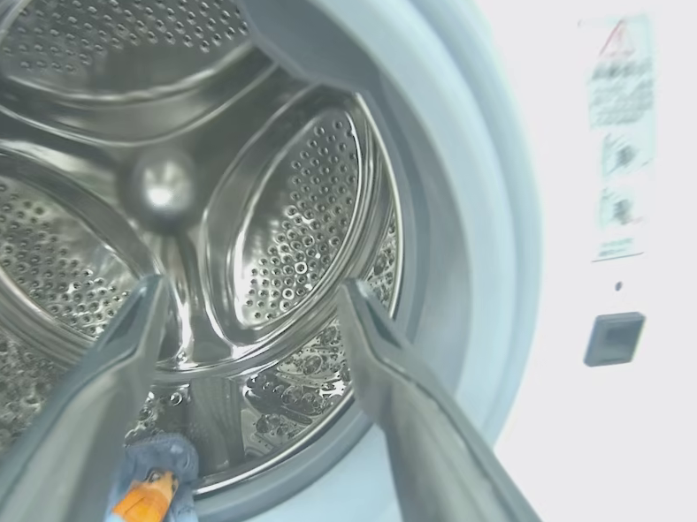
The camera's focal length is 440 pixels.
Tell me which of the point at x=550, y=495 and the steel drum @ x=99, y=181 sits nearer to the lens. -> The steel drum @ x=99, y=181.
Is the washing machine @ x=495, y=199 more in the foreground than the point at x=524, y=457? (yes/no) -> Yes.
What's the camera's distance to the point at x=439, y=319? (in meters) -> Approximately 0.167 m.
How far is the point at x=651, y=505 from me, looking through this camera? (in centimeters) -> Approximately 19.6 cm.
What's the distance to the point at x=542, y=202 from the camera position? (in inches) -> Approximately 5.9 in.
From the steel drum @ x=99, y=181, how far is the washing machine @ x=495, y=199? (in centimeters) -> Approximately 13.9 cm.
